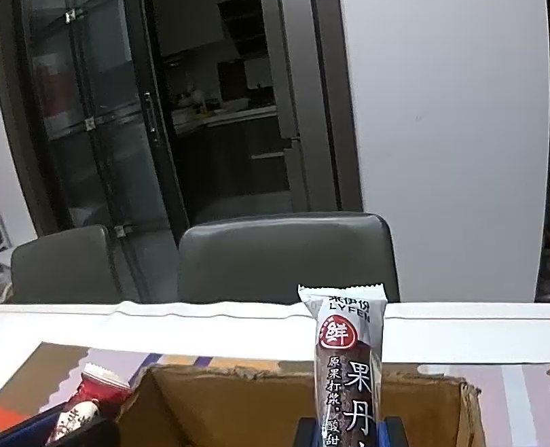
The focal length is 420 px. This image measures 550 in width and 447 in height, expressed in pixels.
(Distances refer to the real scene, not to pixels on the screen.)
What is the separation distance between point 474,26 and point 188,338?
42.58 inches

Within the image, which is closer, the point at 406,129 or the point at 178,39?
the point at 406,129

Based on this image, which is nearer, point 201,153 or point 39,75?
point 39,75

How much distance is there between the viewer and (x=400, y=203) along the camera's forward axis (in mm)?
1284

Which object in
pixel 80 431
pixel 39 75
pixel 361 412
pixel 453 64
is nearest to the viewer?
pixel 361 412

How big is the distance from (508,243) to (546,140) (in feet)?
1.202

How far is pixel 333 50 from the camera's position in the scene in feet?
3.852

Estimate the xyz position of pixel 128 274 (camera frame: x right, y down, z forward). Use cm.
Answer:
(-69.7, 21.3, 189.7)

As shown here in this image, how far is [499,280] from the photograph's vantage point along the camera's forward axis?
4.152ft

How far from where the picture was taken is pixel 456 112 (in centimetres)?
112.3

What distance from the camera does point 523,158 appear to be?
3.601 ft

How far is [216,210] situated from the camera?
3.460m

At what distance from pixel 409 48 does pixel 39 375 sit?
1.180 metres

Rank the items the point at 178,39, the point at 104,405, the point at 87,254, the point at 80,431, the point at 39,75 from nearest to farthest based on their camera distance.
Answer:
the point at 80,431 < the point at 104,405 < the point at 87,254 < the point at 39,75 < the point at 178,39

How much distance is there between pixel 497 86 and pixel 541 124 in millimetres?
175

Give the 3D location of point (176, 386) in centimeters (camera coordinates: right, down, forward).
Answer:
(-7.8, 11.8, 29.2)

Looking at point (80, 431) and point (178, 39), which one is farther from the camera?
point (178, 39)

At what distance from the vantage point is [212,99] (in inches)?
149.39

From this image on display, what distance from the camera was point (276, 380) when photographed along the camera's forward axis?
0.260m

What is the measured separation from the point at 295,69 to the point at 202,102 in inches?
99.32

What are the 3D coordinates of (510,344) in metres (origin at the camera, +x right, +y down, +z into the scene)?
(0.287, 0.140, 0.437)

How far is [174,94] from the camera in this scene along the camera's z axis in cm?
383.4

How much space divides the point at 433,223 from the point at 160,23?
10.631 ft
